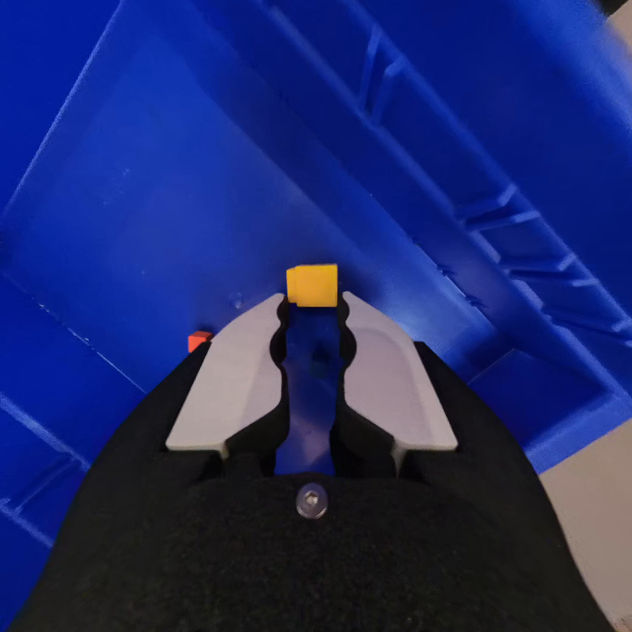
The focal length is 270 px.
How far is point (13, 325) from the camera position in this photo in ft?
0.484

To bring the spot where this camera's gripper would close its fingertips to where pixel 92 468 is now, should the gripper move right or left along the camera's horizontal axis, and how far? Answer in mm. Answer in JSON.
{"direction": "left", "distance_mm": 47}

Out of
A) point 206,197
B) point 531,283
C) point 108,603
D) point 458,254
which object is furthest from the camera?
point 206,197

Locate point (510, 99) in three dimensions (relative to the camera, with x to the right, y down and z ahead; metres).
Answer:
(0.035, -0.039, 0.048)

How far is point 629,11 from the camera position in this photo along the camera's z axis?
0.368 ft

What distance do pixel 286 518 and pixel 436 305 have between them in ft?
0.424

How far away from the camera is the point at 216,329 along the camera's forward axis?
161mm

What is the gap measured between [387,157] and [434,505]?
10.2 cm

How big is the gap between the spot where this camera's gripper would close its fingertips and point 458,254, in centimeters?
7.1

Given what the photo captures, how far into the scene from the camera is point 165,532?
45 mm

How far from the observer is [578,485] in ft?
0.544

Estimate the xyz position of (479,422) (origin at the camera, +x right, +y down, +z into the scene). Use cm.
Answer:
(4.1, 2.7, 6.7)

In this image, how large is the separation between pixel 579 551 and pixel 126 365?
324 mm

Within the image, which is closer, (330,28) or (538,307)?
(330,28)

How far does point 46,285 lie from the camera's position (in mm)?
163

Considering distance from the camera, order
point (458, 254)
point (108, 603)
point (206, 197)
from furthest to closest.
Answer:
point (206, 197) → point (458, 254) → point (108, 603)

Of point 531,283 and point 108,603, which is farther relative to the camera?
point 531,283

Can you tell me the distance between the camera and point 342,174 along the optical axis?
0.135 metres

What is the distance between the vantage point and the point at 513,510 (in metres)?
0.051

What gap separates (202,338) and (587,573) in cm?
29.9

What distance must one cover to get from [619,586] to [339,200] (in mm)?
314

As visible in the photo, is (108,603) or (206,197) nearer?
(108,603)

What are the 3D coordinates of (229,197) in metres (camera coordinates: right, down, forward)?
(-0.046, -0.063, 0.142)

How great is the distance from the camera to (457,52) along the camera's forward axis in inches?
1.93

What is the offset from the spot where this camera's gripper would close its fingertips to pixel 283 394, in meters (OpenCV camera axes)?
(-0.008, 0.032, -0.069)

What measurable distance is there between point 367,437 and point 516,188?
7.0 cm

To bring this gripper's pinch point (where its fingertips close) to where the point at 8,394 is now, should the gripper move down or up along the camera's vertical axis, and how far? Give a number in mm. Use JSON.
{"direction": "down", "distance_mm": 47}
